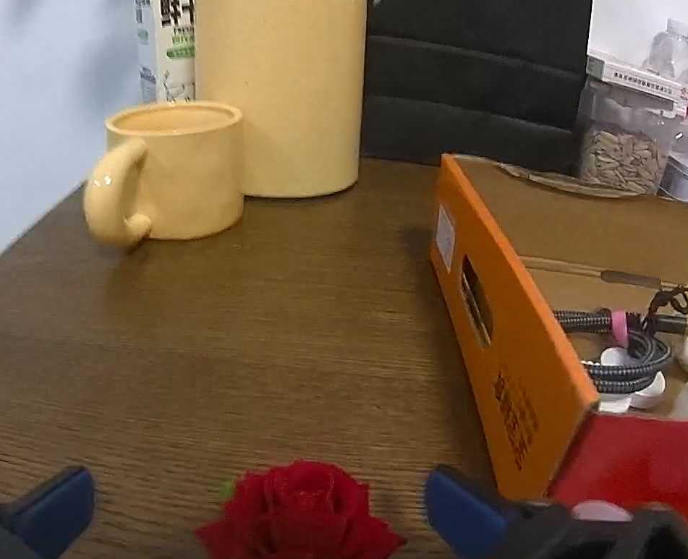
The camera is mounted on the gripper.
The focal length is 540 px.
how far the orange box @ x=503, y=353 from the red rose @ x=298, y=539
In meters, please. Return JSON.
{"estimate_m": 0.109}
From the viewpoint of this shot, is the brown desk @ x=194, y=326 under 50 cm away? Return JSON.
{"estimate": true}
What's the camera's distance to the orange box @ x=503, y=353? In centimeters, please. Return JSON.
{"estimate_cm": 20.3}
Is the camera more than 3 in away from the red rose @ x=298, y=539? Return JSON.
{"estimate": true}
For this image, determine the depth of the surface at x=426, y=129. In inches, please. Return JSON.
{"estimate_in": 21.0}
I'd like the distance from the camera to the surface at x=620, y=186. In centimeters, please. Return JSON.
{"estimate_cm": 53.2}
